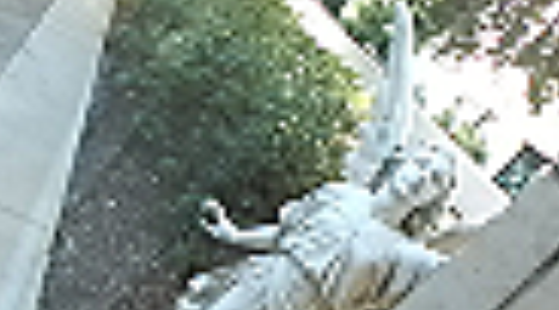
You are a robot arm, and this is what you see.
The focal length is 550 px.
Prompt: So how far away from us is the point at (306, 209) in this picture?
Response: 48.8 in

Prompt: Check which of the point at (45, 294) and the point at (410, 252) is farther from the camera.
Response: The point at (45, 294)

Prompt: How far is the point at (33, 300) from where the picture was taken?
Response: 69.6 in

Prompt: What depth would a depth sensor at the camera report for the point at (501, 252)?
Response: 24.5 in

Prompt: What distance separates the point at (379, 234) from the camera?
Response: 44.4 in

Prompt: Could you estimate how far the point at (306, 234) is from the camera?
Response: 46.1 in

